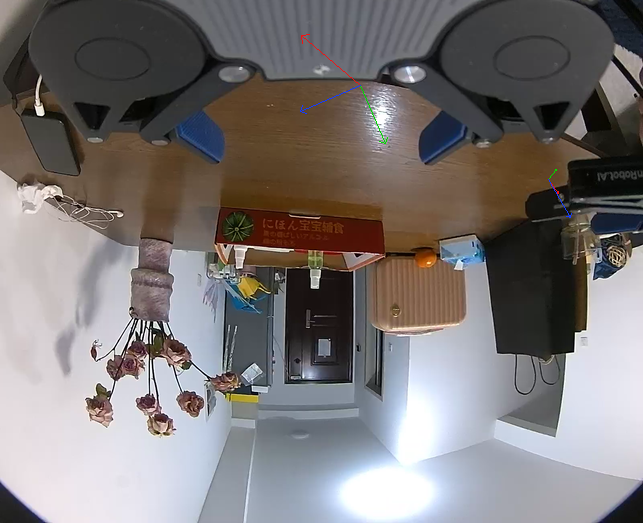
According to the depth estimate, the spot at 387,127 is 29.5 cm from the camera.
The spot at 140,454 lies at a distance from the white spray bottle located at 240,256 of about 106.8 cm.
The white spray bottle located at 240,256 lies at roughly 58.1 cm from the camera.
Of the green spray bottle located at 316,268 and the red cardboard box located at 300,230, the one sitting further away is the green spray bottle.
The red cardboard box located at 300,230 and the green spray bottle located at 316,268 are 12.1 cm apart.
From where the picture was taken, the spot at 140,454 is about 80.5 cm away.
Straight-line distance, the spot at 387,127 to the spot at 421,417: 331.8 cm.
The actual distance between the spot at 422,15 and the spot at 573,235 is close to 61.9 cm.
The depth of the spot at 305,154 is 35.1 cm.
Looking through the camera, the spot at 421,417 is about 265.1 cm away.
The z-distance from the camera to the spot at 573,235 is 42.8 cm.
